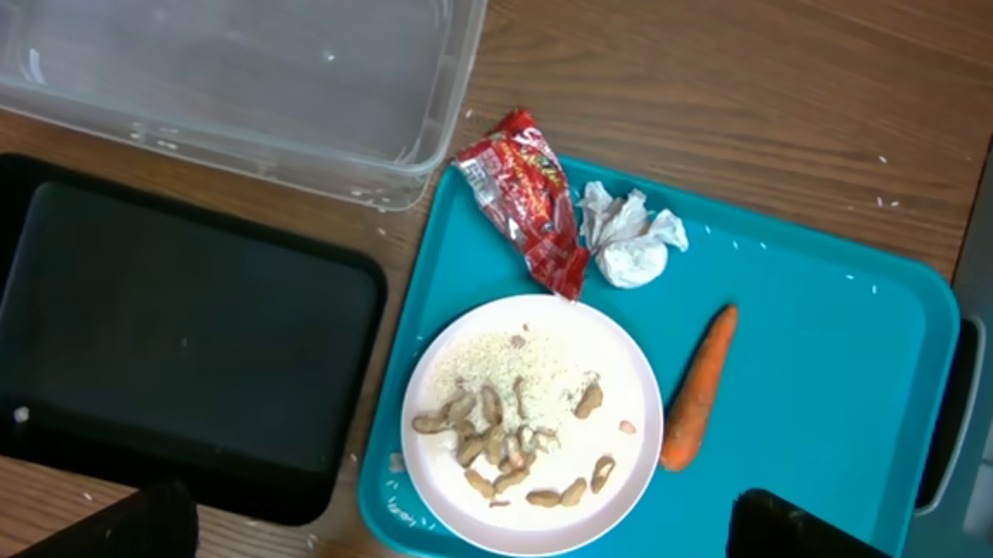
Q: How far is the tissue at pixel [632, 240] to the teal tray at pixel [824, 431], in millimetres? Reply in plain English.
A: The vector from the tissue at pixel [632, 240] to the teal tray at pixel [824, 431] has a length of 220 millimetres.
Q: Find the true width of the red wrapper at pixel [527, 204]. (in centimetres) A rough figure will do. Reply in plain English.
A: Measured across, the red wrapper at pixel [527, 204] comes to 6 centimetres.
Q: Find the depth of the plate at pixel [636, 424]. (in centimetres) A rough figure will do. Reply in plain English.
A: The camera sees the plate at pixel [636, 424] at a depth of 41 centimetres.
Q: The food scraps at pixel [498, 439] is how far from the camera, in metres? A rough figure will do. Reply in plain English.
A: Looking through the camera, the food scraps at pixel [498, 439] is about 0.39 metres away.
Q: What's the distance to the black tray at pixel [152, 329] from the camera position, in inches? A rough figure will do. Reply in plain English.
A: Along the camera's viewing axis, the black tray at pixel [152, 329] is 15 inches out.
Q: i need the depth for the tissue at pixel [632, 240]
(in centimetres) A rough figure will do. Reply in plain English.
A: In camera coordinates, the tissue at pixel [632, 240] has a depth of 39 centimetres.
